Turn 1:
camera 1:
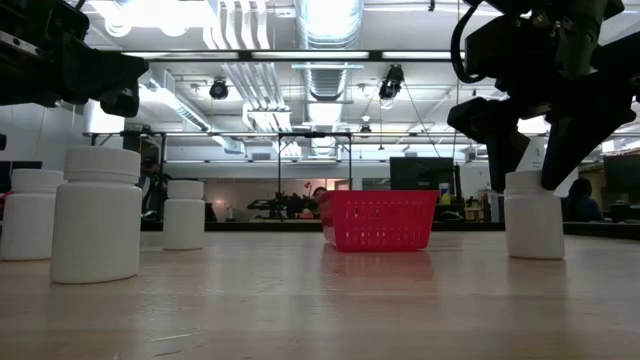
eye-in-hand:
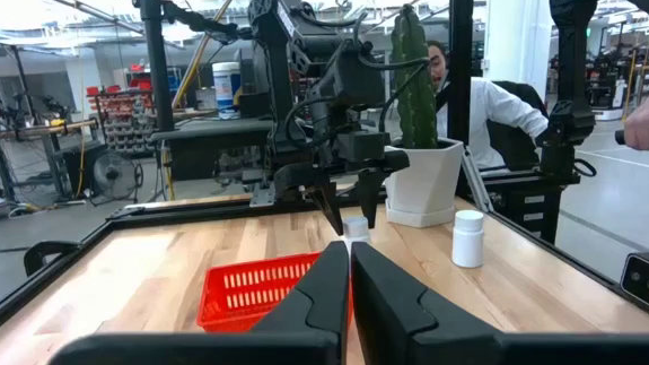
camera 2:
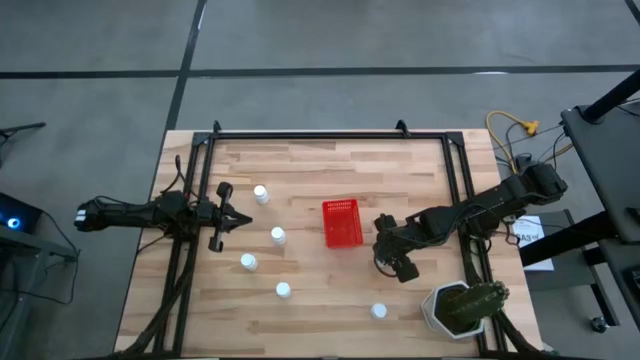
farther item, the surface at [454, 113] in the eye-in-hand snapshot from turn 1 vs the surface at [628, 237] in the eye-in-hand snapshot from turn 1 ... The surface at [628, 237] in the eye-in-hand snapshot from turn 1
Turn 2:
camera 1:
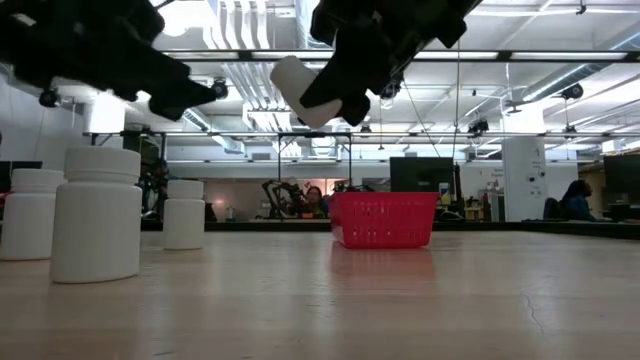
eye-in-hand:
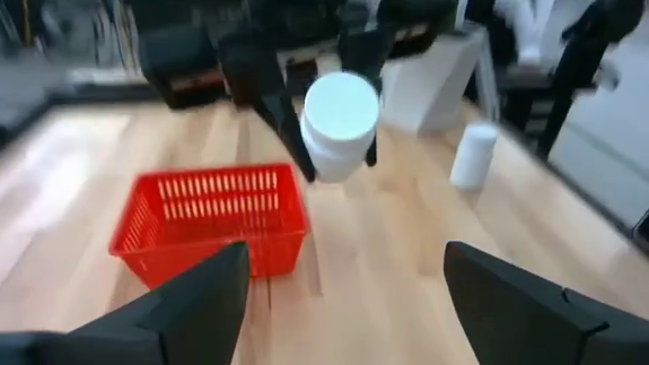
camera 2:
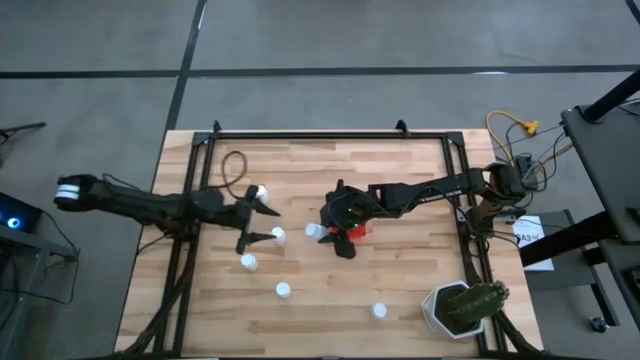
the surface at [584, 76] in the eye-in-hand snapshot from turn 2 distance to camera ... 0.69 m
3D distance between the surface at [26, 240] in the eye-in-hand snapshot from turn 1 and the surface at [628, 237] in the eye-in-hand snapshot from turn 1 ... 3.85 m
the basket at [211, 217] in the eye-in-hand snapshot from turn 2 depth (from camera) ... 0.38 m
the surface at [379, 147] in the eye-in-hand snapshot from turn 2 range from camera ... 0.53 m
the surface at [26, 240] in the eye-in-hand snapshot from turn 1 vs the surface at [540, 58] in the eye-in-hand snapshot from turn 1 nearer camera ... The surface at [26, 240] in the eye-in-hand snapshot from turn 1
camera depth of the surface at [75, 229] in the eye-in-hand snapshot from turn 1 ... 2.65 m
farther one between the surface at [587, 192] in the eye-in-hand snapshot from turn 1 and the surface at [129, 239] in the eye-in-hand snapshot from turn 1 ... The surface at [587, 192] in the eye-in-hand snapshot from turn 1
